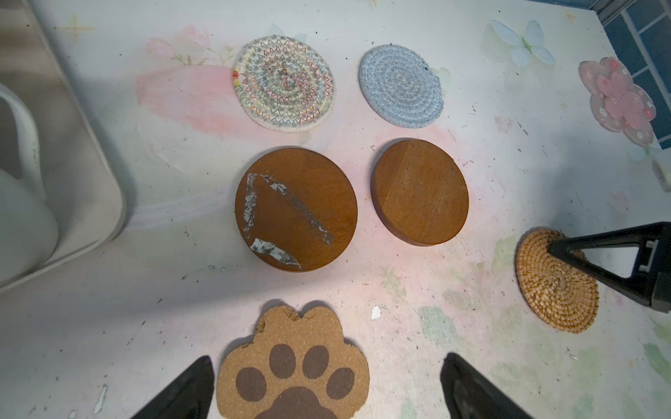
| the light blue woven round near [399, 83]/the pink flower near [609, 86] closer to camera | The light blue woven round. |
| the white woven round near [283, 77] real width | 10.2 centimeters. |
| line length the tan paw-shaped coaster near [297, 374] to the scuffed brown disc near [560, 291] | 29.8 centimeters. |
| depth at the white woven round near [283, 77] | 24.4 centimeters. |
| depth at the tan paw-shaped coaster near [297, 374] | 18.5 centimeters. |
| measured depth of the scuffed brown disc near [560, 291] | 26.3 centimeters. |
